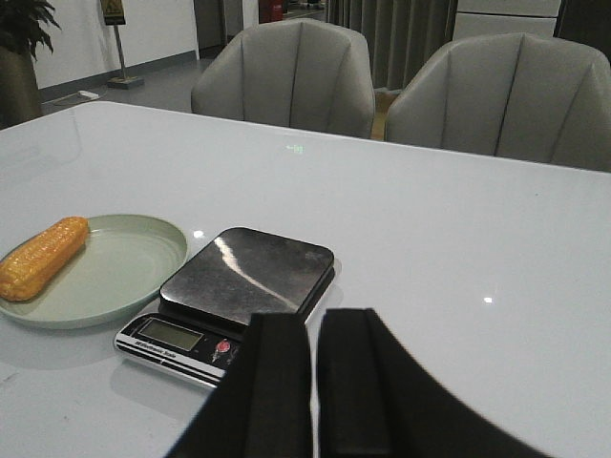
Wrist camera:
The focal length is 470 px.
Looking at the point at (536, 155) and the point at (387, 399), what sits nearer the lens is the point at (387, 399).
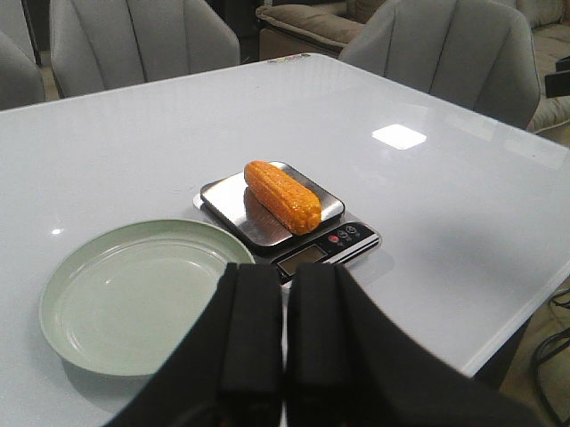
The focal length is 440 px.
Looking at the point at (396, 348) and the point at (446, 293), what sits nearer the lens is the point at (396, 348).
